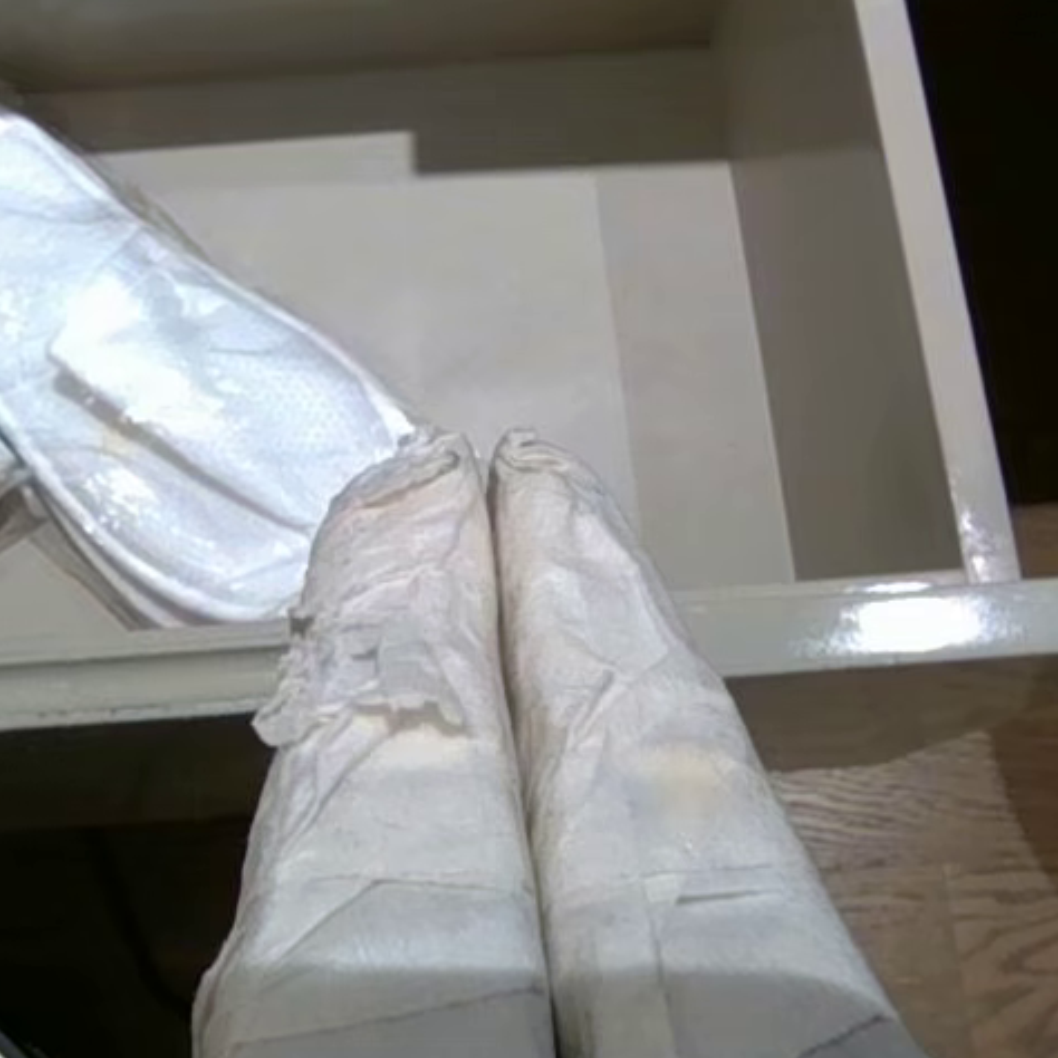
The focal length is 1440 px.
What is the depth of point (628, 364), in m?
0.548
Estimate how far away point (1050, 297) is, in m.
0.988
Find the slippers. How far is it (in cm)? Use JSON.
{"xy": [108, 344], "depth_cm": 50.8}
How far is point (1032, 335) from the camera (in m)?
0.982
